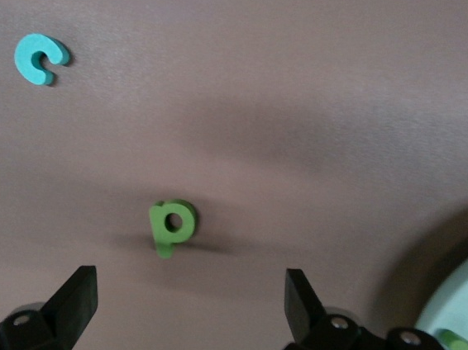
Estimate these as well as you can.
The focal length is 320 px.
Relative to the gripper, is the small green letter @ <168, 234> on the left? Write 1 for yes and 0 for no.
1
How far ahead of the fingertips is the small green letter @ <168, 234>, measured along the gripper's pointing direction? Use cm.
1.9 cm
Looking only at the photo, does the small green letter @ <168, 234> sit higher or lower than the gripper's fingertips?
higher
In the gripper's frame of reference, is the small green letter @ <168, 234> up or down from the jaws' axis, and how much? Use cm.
2.0 cm up
